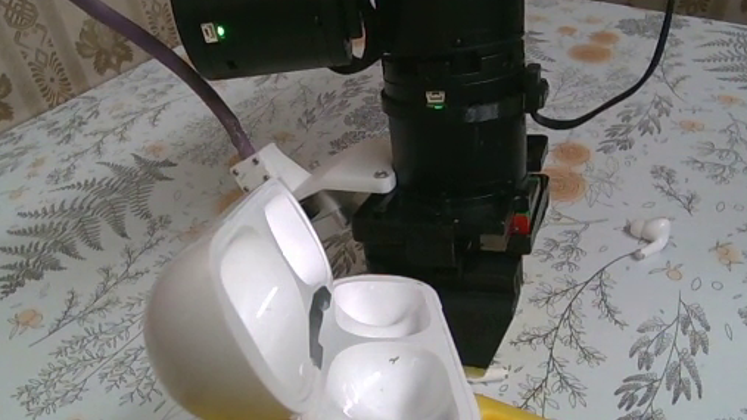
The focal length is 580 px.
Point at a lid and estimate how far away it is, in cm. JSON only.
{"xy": [236, 308], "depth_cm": 5.6}
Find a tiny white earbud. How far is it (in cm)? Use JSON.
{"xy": [654, 229], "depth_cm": 34.8}
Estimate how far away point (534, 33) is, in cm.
59.9
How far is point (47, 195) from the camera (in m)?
0.438
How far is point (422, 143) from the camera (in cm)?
22.5
